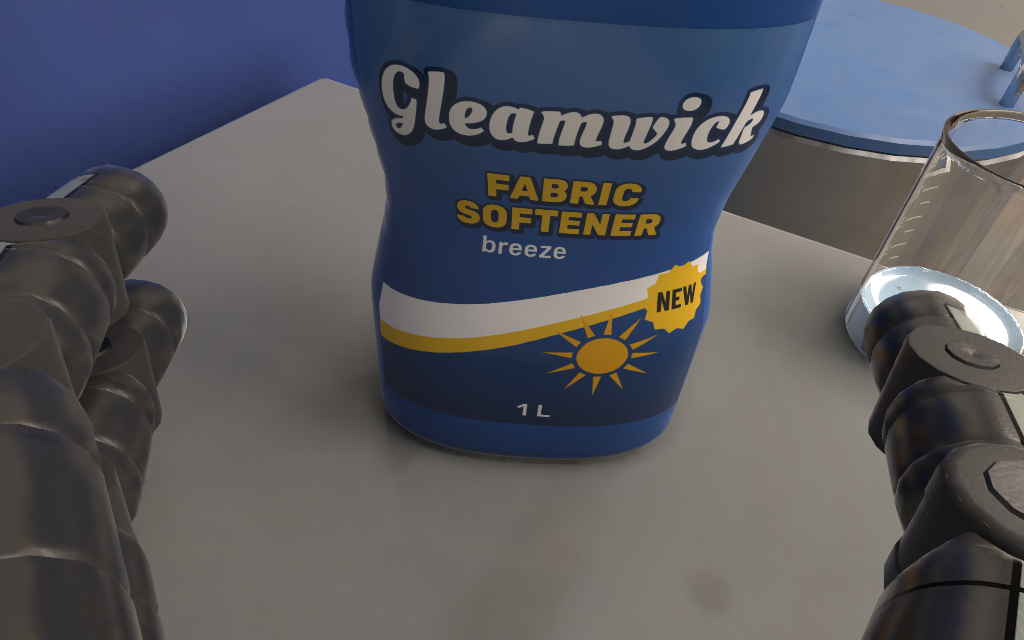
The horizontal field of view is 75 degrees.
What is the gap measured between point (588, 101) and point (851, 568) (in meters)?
0.176

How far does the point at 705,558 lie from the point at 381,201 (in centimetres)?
23.8

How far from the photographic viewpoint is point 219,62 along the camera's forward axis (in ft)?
1.395

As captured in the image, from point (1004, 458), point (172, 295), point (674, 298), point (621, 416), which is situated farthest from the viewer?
point (621, 416)

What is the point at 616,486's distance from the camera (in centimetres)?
23.6

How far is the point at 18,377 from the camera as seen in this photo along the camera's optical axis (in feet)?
0.214

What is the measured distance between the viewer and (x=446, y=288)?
0.191 metres

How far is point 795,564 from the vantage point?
21.9 cm

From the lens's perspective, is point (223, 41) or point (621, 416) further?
point (223, 41)

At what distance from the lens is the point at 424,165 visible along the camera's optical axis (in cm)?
16.6

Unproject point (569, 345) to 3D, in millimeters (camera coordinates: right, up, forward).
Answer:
(17, -8, 199)

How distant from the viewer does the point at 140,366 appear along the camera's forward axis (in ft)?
0.361

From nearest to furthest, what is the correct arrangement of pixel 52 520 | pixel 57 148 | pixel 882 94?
1. pixel 52 520
2. pixel 57 148
3. pixel 882 94

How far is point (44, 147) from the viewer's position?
350 mm

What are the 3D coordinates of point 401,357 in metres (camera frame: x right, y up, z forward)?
(-0.035, -0.012, 0.215)

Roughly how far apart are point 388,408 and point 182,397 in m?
0.080

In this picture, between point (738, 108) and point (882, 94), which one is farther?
point (882, 94)

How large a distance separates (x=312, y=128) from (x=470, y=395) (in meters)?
0.265

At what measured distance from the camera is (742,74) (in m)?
0.146

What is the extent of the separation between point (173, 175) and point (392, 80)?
0.263m

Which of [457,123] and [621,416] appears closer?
[457,123]

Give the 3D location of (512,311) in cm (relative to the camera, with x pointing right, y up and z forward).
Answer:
(0.0, 0.2, 19.2)

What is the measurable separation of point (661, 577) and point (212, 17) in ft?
1.320
